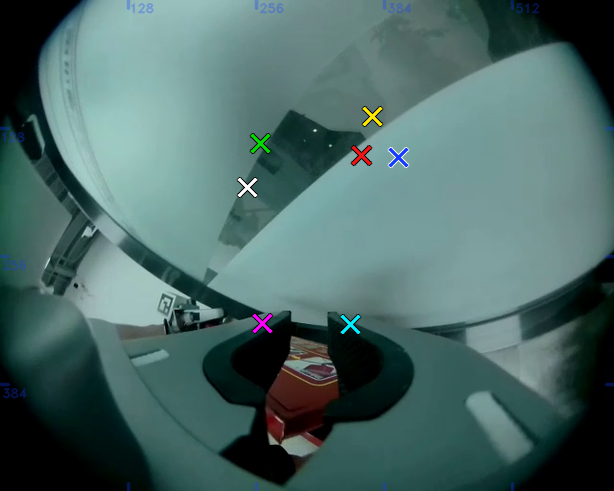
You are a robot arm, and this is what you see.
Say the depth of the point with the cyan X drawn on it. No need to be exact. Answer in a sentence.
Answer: The distance between the lens and the point with the cyan X drawn on it is 8 centimetres.
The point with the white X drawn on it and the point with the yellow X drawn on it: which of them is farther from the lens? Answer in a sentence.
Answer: When the point with the white X drawn on it and the point with the yellow X drawn on it are compared by camera distance, the farther is the point with the white X drawn on it.
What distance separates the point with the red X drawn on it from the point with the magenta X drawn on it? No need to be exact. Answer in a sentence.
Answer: The point with the magenta X drawn on it lies at a distance from the point with the red X drawn on it of about 13 centimetres.
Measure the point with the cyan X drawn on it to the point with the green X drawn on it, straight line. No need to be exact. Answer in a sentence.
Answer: The point with the green X drawn on it lies at a distance from the point with the cyan X drawn on it of about 15 centimetres.
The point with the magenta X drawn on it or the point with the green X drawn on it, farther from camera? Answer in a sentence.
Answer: Given the point with the magenta X drawn on it and the point with the green X drawn on it, the farther one from the lens is the point with the green X drawn on it.
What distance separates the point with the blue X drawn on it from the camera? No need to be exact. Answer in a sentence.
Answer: From where the picture was taken, the point with the blue X drawn on it is about 8 centimetres away.
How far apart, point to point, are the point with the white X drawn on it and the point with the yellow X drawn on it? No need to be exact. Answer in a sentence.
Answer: The point with the yellow X drawn on it lies at a distance from the point with the white X drawn on it of about 13 centimetres.
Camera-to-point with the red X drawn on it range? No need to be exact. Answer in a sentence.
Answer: The point with the red X drawn on it lies at roughly 9 centimetres from the camera.
